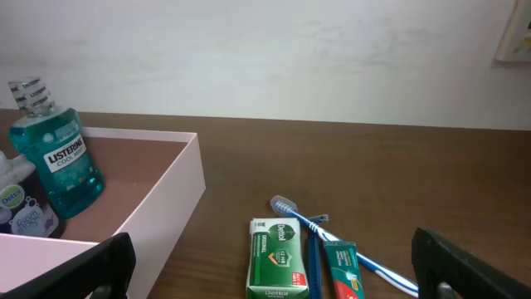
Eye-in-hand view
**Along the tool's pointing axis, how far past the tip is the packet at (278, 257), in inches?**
4.6 inches

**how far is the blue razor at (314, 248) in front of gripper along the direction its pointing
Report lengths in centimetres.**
14.6 centimetres

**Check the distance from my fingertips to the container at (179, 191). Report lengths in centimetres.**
24.1 centimetres

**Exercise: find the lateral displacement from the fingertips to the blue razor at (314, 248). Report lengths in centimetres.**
right: 5.4 centimetres

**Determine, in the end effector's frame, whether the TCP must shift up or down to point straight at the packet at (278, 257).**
down

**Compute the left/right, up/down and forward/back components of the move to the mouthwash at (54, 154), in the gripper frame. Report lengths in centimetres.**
left: 24.9 centimetres, down: 6.6 centimetres and forward: 21.1 centimetres

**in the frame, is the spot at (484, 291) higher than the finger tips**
no

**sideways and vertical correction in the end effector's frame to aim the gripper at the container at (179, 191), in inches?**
left: 3.9 inches and down: 4.1 inches

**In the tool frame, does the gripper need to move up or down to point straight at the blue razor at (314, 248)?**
down

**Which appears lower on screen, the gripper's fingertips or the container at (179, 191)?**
the gripper's fingertips

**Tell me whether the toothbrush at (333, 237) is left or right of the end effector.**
right

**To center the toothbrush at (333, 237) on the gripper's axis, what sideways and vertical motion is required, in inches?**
right: 3.0 inches and down: 5.6 inches

